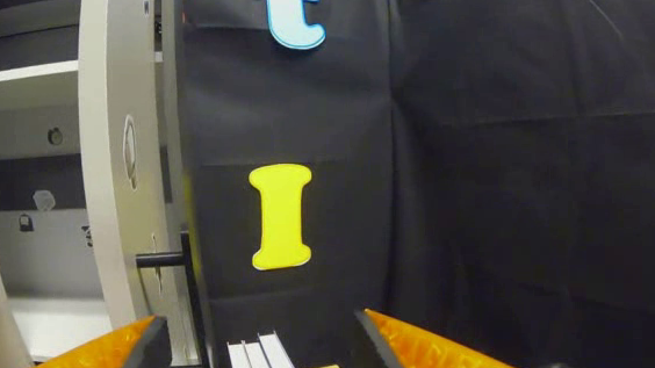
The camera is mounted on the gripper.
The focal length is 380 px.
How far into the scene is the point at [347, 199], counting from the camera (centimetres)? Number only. 100
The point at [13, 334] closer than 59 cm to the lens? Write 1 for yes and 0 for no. 1
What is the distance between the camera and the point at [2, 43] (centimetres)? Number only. 48
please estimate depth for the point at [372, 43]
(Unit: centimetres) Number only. 102
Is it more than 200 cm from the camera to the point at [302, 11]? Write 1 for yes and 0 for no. 0
